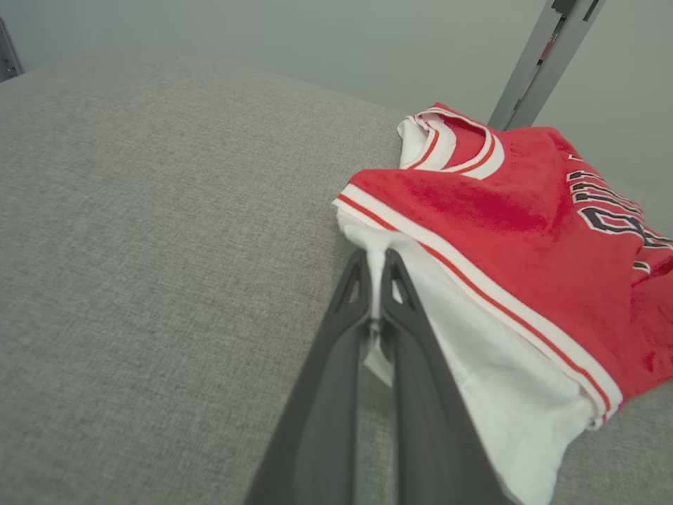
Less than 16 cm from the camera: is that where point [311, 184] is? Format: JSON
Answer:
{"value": false}
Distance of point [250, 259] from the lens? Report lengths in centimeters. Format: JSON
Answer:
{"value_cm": 17.4}
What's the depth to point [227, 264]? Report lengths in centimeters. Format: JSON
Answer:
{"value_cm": 17.0}
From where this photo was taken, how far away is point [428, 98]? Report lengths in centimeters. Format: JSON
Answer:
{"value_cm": 59.0}
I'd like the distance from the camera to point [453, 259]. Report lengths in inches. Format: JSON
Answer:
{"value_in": 6.6}
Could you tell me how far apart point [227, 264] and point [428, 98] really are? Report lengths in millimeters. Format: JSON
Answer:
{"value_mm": 552}
